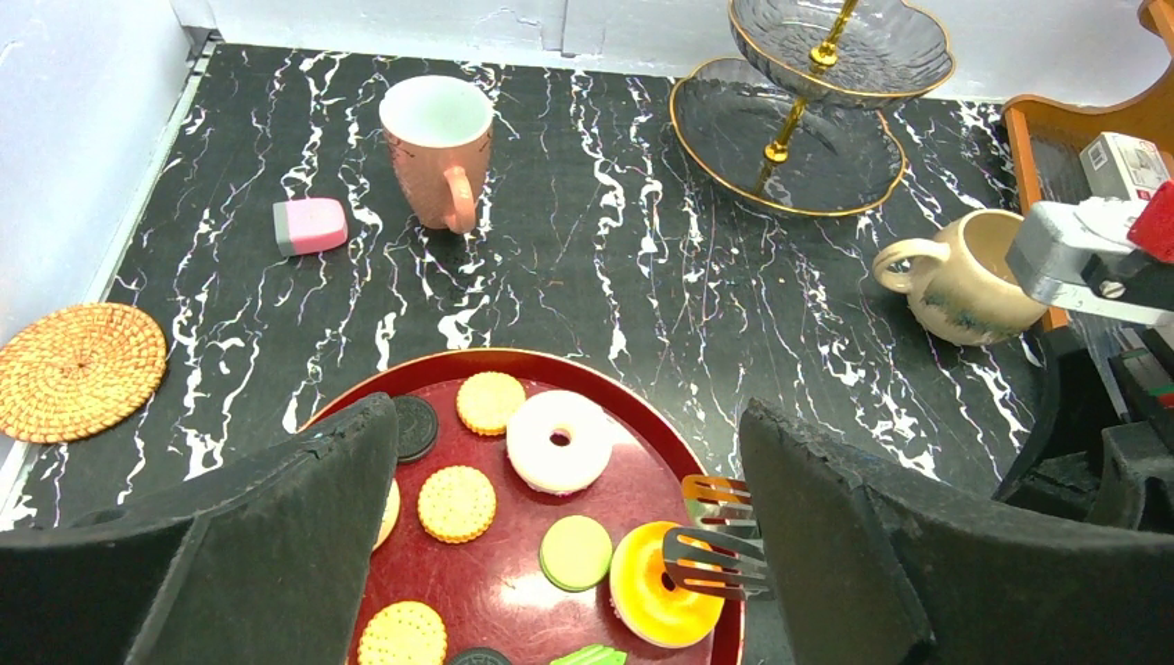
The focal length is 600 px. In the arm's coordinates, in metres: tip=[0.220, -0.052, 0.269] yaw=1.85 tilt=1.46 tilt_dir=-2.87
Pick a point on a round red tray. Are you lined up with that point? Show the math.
Round red tray: pixel (478, 581)
Where the gripper would land, going straight down: (514, 598)
Error right in the picture ~ -0.023 m
Error up in the picture ~ 0.009 m
Picture right, in the arm's axes = (cos(yaw), sin(yaw)) = (cos(1.85), sin(1.85)) = (-0.276, 0.961)
Picture up, in the arm's axes = (-sin(yaw), cos(yaw)) = (-0.961, -0.276)
Move = error right * picture right + error up * picture up = -0.023 * (-0.276, 0.961) + 0.009 * (-0.961, -0.276) = (-0.002, -0.025) m
Target = tip + move = (0.220, -0.052) + (-0.002, -0.025) = (0.218, -0.077) m
Distance to move = sqrt((-0.002)**2 + (-0.025)**2) = 0.025 m
Lined up (within 0.02 m)? 0.025 >= 0.02, so no
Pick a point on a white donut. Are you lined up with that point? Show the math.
White donut: pixel (560, 416)
Where the gripper would land, going straight down: (514, 598)
Error right in the picture ~ 0.022 m
Error up in the picture ~ 0.109 m
Picture right, in the arm's axes = (cos(yaw), sin(yaw)) = (cos(1.85), sin(1.85)) = (-0.276, 0.961)
Picture up, in the arm's axes = (-sin(yaw), cos(yaw)) = (-0.961, -0.276)
Move = error right * picture right + error up * picture up = 0.022 * (-0.276, 0.961) + 0.109 * (-0.961, -0.276) = (-0.111, -0.009) m
Target = tip + move = (0.220, -0.052) + (-0.111, -0.009) = (0.109, -0.061) m
Distance to move = sqrt((-0.111)**2 + (-0.009)**2) = 0.111 m
Lined up (within 0.02 m)? 0.111 >= 0.02, so no
